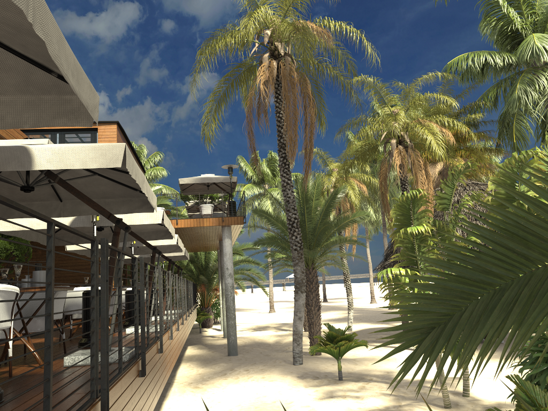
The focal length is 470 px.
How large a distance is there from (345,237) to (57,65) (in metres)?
15.3

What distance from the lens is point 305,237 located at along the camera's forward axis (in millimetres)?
16199

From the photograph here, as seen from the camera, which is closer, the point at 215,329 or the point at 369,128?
the point at 369,128

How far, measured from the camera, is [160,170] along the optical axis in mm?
40432

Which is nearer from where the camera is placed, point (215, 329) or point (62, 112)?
point (62, 112)

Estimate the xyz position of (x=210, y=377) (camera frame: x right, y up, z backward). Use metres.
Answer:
(-1.81, -5.15, -13.53)

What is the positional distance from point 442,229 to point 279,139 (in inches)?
288

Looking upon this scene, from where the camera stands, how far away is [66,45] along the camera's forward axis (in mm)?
2315

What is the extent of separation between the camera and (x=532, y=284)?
1.18m

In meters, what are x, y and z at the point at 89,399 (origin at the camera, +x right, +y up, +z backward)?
(-1.10, -1.21, -2.82)

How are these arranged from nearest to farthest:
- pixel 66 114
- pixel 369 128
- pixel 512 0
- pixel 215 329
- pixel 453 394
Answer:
pixel 66 114
pixel 453 394
pixel 369 128
pixel 512 0
pixel 215 329

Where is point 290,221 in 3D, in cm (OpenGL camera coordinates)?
(54, -79, -1511)

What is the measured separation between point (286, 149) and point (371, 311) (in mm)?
27794

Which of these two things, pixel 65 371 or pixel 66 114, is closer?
pixel 66 114

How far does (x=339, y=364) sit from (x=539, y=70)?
16.8 metres

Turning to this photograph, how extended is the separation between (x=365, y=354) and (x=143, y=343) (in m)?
12.5

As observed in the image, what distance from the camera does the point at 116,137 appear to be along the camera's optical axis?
17.9m

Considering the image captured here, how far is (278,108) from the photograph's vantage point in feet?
51.3

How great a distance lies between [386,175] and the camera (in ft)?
55.0

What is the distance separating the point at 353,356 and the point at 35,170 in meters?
12.7

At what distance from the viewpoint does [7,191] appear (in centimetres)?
579

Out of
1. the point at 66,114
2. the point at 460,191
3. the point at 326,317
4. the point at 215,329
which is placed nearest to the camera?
the point at 66,114

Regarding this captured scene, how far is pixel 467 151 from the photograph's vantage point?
22758 millimetres
